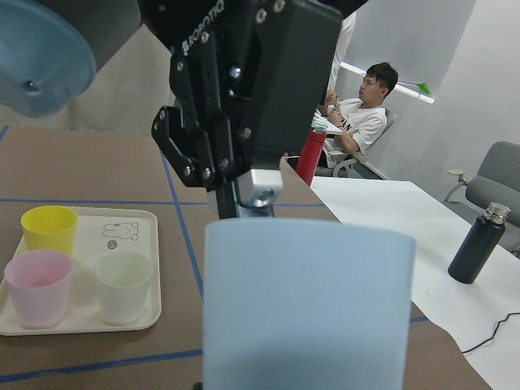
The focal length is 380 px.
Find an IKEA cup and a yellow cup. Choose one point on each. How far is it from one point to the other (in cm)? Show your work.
IKEA cup: at (307, 296), depth ≈ 11.6 cm
Yellow cup: at (47, 225), depth ≈ 59.9 cm
Offset in the image plane ≈ 35.6 cm
Depth offset = 59.9 - 11.6 = 48.3 cm
Straight-line distance = √(offset in the image plane² + depth offset²) = √(35.6² + 48.3²) = 60.0 cm
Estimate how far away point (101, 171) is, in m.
0.916
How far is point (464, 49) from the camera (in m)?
2.707
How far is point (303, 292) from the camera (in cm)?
11.6
